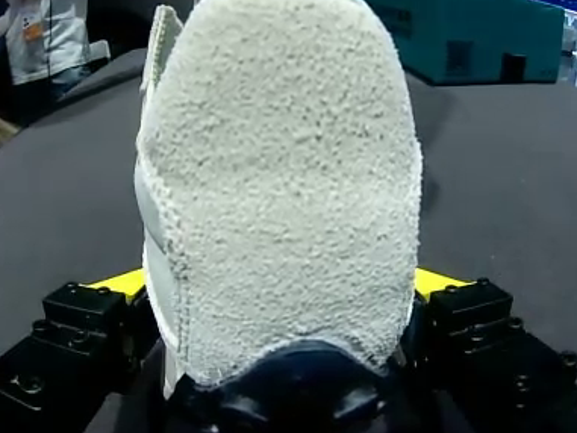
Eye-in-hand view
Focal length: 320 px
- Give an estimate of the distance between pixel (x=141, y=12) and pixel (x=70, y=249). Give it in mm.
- 2581 mm
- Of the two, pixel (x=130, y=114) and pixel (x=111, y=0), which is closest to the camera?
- Pixel (x=130, y=114)
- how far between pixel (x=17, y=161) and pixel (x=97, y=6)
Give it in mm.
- 2522 mm
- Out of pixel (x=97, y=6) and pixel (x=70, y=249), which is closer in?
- Pixel (x=70, y=249)
